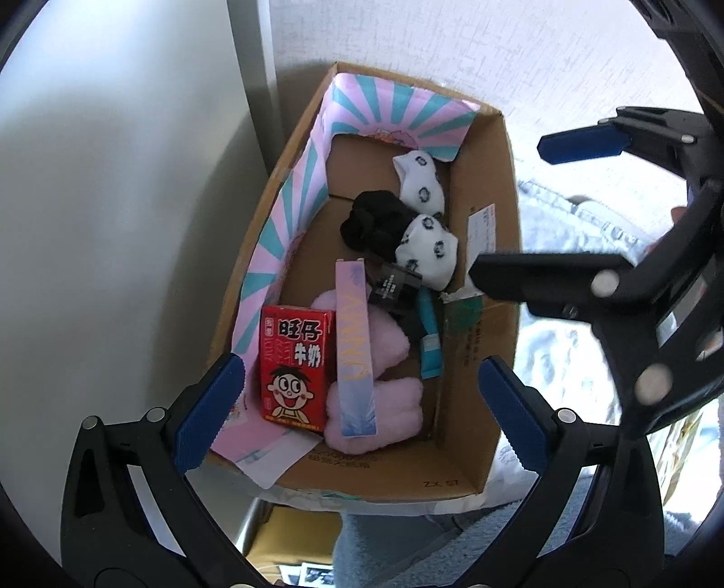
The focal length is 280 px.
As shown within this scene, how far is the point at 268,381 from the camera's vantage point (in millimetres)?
185

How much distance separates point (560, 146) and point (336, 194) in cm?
20.7

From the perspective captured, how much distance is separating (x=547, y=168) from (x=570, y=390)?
0.895ft

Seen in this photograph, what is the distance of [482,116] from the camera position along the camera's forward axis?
0.693 ft

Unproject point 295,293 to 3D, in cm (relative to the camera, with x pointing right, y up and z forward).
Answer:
(-5.4, 0.3, 23.8)

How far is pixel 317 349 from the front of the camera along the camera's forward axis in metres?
0.18

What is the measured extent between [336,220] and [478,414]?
0.681ft

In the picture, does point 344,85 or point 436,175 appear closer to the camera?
point 344,85

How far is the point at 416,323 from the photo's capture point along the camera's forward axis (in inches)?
9.23

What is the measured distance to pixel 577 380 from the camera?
24.5 centimetres

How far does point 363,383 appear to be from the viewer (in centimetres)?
17.7

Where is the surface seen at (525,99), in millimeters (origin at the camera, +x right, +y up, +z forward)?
(174, 206, 193)

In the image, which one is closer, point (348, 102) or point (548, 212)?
point (348, 102)

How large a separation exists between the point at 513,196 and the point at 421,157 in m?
0.12

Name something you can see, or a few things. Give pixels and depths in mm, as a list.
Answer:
- pink fluffy slippers (380, 394): 198 mm

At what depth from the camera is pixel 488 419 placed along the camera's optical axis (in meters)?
0.16

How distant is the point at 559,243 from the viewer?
0.30 m
